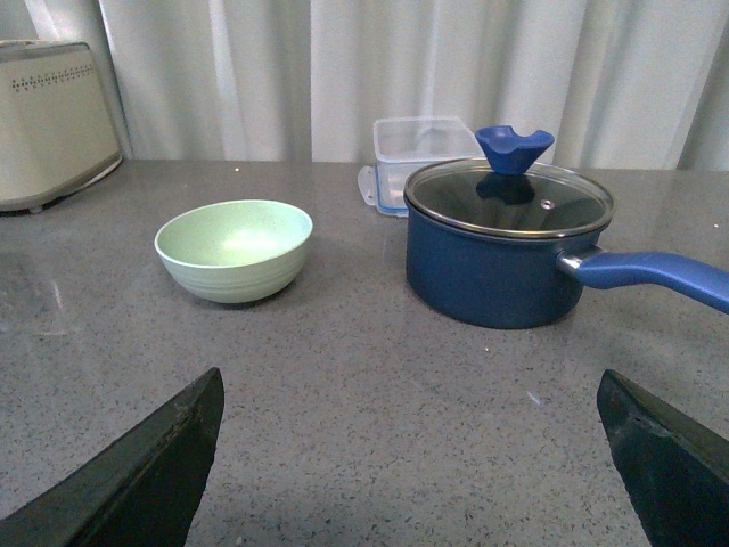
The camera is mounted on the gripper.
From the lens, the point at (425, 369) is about 0.32m away.
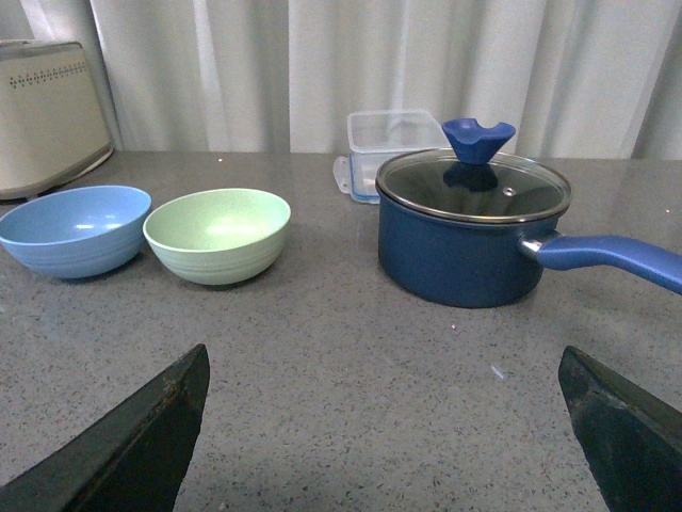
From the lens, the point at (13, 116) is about 0.52m away.
